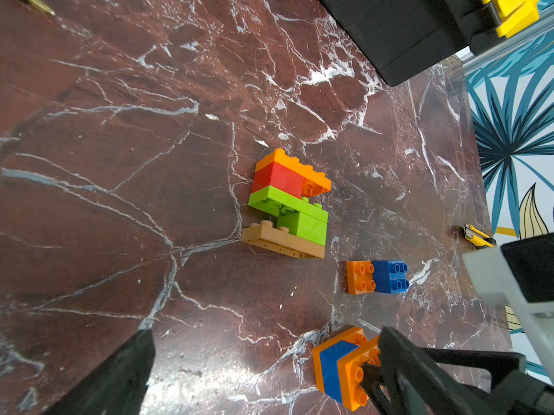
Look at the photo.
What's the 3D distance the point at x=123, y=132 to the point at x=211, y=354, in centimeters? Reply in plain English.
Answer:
Straight-line distance, the point at x=123, y=132 to the point at x=211, y=354: 15 centimetres.
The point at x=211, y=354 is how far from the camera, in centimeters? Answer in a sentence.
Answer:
The depth at the point at x=211, y=354 is 16 centimetres.
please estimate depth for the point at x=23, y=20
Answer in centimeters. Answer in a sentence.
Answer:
The point at x=23, y=20 appears at a camera distance of 13 centimetres.
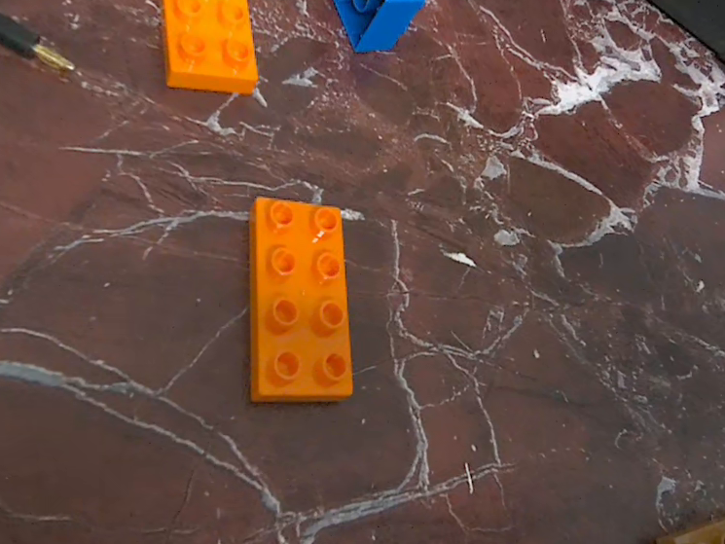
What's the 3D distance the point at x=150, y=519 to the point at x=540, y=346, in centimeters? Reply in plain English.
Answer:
Straight-line distance, the point at x=150, y=519 to the point at x=540, y=346: 16 centimetres.
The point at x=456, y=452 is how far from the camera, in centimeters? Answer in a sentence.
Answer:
The depth at the point at x=456, y=452 is 24 centimetres.
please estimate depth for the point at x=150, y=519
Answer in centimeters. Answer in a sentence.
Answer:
The point at x=150, y=519 appears at a camera distance of 19 centimetres.
